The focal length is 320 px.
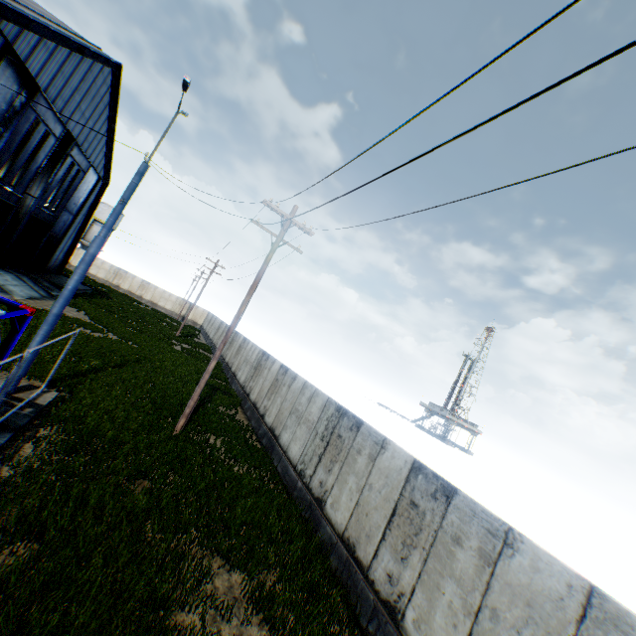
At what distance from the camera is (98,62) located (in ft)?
68.4

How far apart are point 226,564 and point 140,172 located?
426 inches

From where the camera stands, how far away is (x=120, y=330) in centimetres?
2377

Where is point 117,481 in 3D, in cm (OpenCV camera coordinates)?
(-478, 390, 759)

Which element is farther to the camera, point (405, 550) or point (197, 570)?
point (405, 550)

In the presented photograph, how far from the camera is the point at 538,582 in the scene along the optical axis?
16.4 feet

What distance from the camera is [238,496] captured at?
9.77 metres

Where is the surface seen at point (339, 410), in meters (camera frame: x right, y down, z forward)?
(0.76, 3.32, 11.37)

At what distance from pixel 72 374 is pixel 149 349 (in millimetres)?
10902

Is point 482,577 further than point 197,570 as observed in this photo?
No

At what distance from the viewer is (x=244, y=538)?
7805 mm

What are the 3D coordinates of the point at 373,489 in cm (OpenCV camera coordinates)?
(147, 458, 850)

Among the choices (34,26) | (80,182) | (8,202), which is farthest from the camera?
(80,182)

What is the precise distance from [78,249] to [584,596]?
63546 millimetres

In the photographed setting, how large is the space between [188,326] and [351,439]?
4755cm

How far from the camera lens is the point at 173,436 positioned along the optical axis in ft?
35.1

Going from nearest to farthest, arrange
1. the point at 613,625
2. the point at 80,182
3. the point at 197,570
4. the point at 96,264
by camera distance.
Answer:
the point at 613,625 → the point at 197,570 → the point at 80,182 → the point at 96,264

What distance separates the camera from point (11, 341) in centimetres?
650

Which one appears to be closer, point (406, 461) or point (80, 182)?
point (406, 461)

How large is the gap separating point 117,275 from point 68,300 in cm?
5086

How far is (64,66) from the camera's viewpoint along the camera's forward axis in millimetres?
18125

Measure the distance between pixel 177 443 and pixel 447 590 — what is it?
28.3ft

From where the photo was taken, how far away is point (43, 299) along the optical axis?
2258cm
